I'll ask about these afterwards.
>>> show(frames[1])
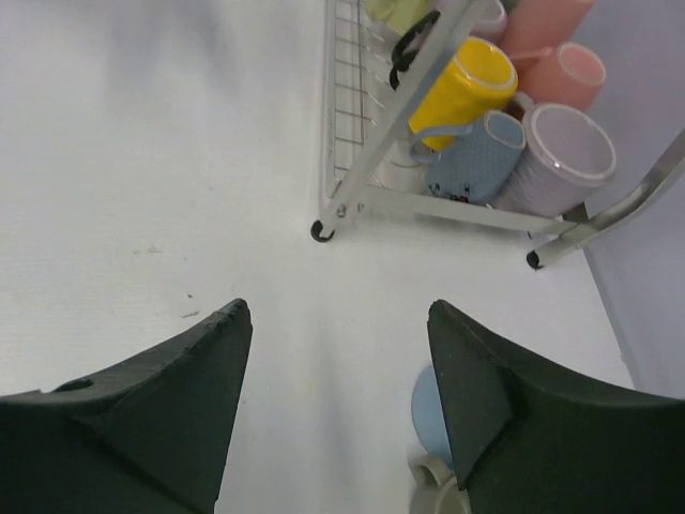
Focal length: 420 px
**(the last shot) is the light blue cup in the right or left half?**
right

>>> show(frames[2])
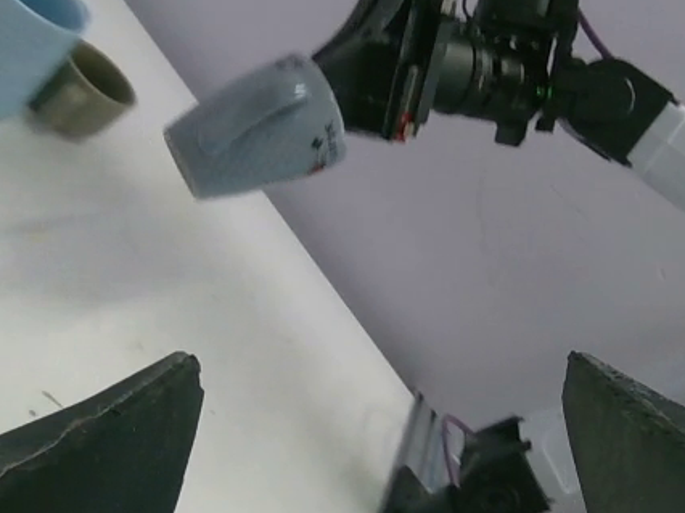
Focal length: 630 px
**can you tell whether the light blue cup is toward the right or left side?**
left

